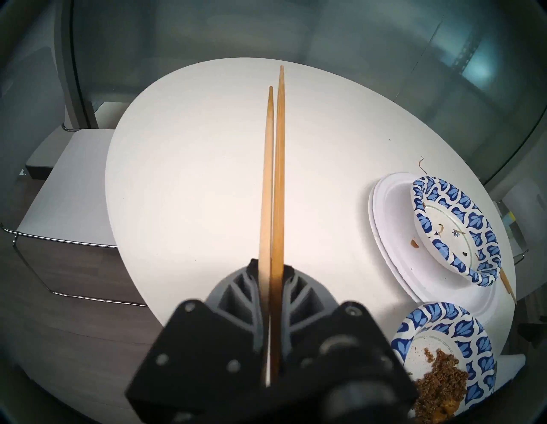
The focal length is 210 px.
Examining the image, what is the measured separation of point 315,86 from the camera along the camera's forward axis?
0.557 m

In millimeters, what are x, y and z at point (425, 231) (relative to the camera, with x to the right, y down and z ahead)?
(184, 25, 231)

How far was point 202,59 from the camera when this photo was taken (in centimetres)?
71.2

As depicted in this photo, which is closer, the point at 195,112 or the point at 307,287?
the point at 307,287

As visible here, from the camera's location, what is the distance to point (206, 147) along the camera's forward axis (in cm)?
29.4

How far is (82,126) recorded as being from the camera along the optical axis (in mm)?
753

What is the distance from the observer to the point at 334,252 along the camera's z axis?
9.56 inches

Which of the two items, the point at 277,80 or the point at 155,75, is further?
the point at 155,75

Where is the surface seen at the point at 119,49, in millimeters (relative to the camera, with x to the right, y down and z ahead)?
(-573, -601, 614)

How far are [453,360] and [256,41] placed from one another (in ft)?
3.184

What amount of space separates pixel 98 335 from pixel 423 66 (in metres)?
1.721

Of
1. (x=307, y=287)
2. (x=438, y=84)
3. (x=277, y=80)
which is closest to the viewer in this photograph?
(x=307, y=287)

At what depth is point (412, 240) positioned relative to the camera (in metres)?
0.272

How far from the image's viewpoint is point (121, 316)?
72.7cm

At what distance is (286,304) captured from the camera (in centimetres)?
8.3

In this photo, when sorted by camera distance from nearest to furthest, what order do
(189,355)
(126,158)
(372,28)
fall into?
(189,355)
(126,158)
(372,28)

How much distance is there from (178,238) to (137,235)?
40 mm

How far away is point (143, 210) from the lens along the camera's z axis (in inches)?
8.37

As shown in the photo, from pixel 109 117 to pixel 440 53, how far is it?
165.2 centimetres

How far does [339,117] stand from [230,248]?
0.415 m

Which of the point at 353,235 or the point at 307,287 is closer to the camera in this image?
the point at 307,287

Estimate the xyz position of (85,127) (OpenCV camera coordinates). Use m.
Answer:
(-0.839, -0.374, 0.780)

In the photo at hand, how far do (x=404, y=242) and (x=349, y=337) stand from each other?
253 mm
